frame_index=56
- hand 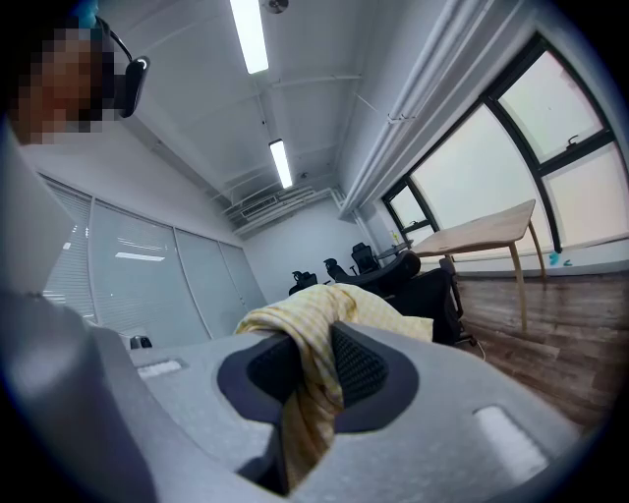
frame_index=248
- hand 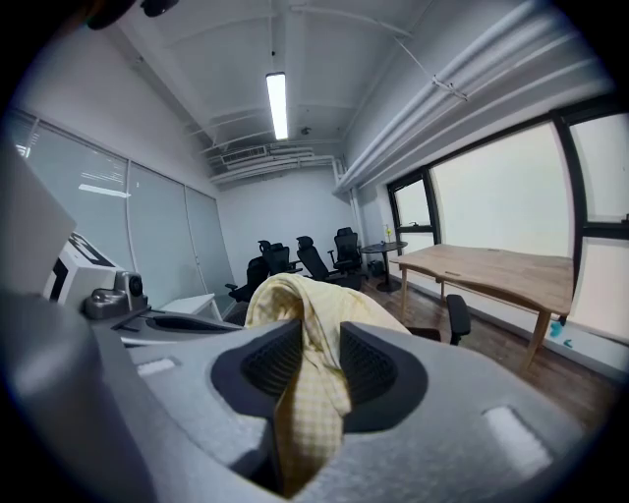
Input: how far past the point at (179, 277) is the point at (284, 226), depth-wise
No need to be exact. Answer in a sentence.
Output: From the viewpoint, the point at (284, 226) is farther than the point at (179, 277) by approximately 195 cm.
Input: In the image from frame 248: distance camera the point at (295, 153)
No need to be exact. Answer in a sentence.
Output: Looking through the camera, the point at (295, 153) is about 328 cm away.
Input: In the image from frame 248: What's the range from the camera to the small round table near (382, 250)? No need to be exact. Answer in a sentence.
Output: The range from the camera to the small round table near (382, 250) is 236 cm.
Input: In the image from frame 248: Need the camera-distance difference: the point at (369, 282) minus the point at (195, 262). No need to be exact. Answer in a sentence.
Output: Along the optical axis, the point at (369, 282) is offset behind the point at (195, 262) by 93 cm.
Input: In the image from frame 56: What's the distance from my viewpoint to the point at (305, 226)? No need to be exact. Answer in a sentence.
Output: The point at (305, 226) appears at a camera distance of 444 cm.
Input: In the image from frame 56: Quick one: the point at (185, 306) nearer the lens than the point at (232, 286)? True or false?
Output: true
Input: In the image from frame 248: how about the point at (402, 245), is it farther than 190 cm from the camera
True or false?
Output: true
